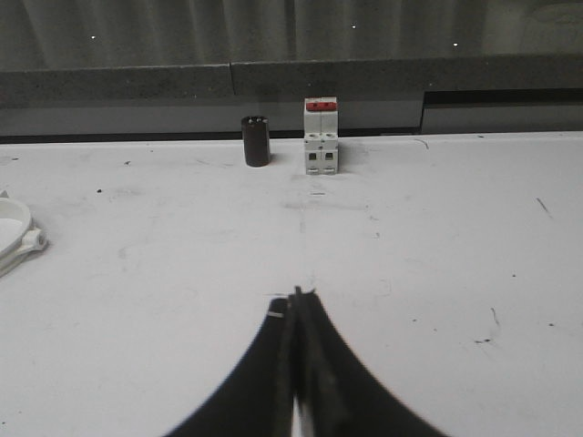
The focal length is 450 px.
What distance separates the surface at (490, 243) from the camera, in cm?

I'd say 37.9 cm.

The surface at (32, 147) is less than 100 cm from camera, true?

yep

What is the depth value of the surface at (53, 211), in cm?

Looks like 45.4 cm.

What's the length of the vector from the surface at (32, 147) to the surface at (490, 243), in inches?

Just about 21.7 in.

